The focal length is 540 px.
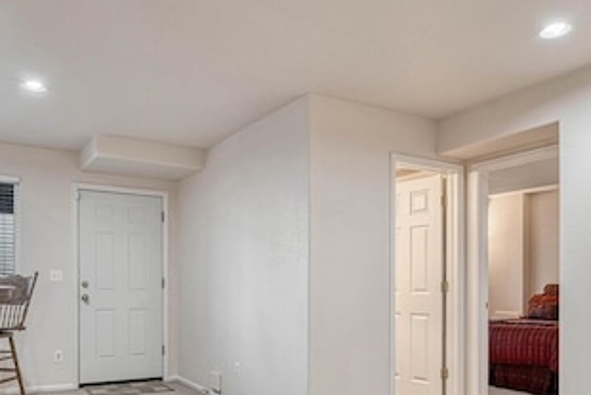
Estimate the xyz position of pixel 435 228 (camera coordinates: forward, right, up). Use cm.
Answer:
(452, 111, -28)

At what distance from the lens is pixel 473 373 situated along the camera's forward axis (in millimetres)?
4236

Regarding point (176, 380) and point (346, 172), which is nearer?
point (346, 172)

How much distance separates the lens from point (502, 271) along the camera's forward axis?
801cm

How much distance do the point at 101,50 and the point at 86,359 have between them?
3.13 metres

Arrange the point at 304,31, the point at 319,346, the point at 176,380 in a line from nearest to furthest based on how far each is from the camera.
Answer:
the point at 304,31 < the point at 319,346 < the point at 176,380

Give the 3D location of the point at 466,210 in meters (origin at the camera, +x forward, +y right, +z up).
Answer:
(4.47, 1.32, -0.14)

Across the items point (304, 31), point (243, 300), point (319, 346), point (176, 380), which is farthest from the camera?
point (176, 380)

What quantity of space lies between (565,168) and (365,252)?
4.20ft

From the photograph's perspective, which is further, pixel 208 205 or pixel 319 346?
pixel 208 205

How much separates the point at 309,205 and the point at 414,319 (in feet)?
5.45

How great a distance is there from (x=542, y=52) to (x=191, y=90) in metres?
2.04

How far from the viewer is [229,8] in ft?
8.58

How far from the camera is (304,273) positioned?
356 cm

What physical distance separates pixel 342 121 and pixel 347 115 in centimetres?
7

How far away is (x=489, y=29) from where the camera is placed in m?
2.93

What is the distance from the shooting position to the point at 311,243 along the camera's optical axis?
3562 millimetres

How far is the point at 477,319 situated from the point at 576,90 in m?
1.77

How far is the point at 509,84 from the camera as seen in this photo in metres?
3.67

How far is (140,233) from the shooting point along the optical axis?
17.5 feet

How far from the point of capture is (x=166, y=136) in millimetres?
4678

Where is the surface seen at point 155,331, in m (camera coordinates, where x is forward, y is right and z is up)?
(5.28, -1.45, -1.38)

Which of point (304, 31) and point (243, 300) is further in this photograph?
point (243, 300)
